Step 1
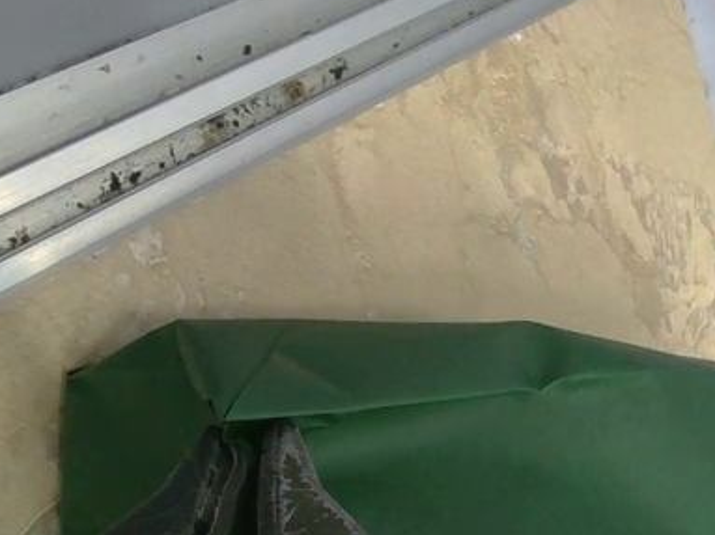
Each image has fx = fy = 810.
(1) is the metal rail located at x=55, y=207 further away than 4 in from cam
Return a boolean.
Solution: True
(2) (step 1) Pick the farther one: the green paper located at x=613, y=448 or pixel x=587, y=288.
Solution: Pixel x=587, y=288 is further.
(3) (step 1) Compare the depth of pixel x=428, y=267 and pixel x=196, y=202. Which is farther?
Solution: My answer is pixel x=428, y=267.
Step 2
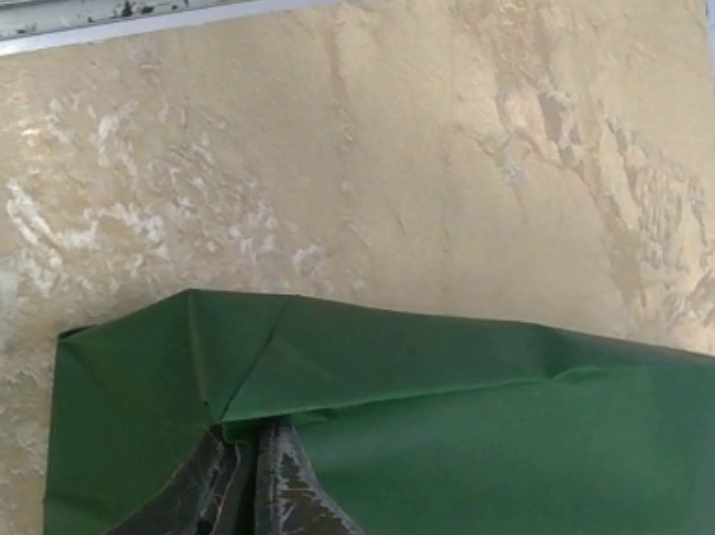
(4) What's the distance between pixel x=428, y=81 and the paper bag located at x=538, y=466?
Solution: About 5.7 in apart.
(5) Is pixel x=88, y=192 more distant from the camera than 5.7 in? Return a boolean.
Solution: True
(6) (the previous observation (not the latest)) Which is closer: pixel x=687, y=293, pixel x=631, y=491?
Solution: Pixel x=631, y=491 is closer.
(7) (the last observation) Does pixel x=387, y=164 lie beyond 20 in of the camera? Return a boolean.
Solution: False
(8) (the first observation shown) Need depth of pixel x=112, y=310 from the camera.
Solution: Roughly 7.8 in from the viewpoint.
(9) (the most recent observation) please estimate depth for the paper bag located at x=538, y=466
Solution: It's about 7.3 in away.
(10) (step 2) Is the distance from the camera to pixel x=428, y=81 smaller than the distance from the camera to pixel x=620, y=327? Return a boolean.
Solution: True
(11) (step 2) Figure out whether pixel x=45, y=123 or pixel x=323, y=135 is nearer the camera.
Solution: pixel x=45, y=123
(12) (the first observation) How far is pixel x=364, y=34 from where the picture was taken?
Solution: 10.8 in.
